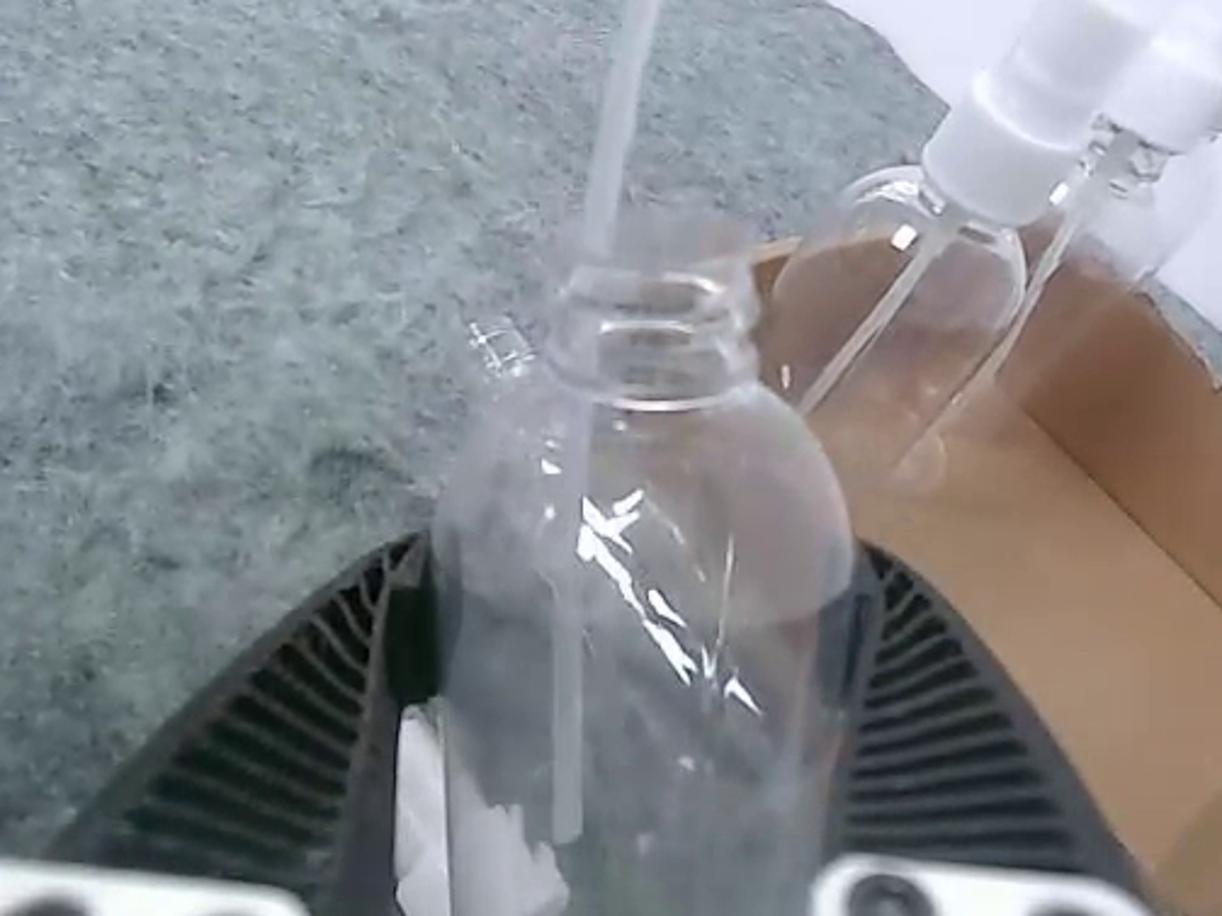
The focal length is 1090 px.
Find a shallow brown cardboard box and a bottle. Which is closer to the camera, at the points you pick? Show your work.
Shallow brown cardboard box: at (1147, 550), depth: about 34.9 cm
Bottle: at (693, 555), depth: about 11.5 cm
Compare the depths: 11.5 < 34.9
Answer: bottle
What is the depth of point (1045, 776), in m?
0.089
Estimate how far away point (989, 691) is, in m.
0.101
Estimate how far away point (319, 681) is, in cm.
10.6
